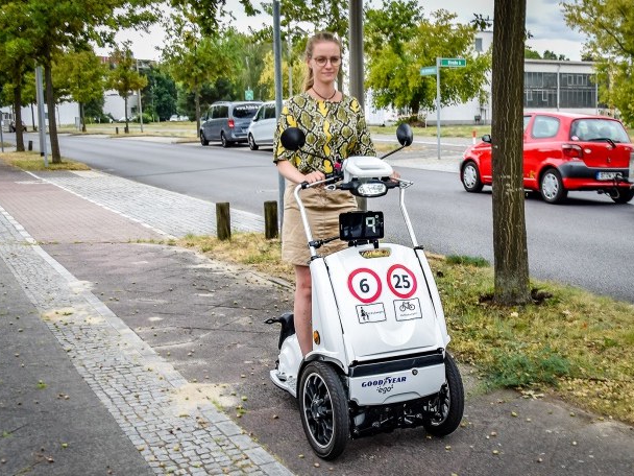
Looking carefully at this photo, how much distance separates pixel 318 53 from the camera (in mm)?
4547

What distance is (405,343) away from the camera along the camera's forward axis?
3968 mm

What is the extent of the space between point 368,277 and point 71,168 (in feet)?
79.0

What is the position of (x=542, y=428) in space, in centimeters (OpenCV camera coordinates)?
(120, 101, 441)

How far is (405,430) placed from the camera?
445cm

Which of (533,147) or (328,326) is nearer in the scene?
(328,326)

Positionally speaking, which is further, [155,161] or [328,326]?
[155,161]

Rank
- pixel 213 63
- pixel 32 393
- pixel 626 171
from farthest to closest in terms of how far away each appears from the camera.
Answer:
pixel 213 63, pixel 626 171, pixel 32 393

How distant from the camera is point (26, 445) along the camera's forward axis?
4255mm

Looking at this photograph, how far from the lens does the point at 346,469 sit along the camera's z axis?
13.1 feet

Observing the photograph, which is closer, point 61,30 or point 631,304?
point 631,304

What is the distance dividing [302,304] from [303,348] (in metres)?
0.24

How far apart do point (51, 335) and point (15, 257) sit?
3991 millimetres

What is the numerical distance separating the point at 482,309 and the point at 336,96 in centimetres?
282

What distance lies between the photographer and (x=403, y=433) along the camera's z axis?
441 centimetres

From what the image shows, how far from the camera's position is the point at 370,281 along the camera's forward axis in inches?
157

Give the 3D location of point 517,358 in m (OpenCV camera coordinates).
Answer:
(1.29, 0.77, 5.33)

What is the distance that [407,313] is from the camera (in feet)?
13.1

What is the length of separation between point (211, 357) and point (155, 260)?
13.5ft

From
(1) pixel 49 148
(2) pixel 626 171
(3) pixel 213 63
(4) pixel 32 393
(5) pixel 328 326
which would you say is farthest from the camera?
(1) pixel 49 148

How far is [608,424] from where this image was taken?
4.43 metres

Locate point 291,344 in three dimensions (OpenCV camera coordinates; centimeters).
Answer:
(-15, 61, 477)

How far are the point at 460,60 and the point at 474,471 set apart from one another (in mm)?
21195
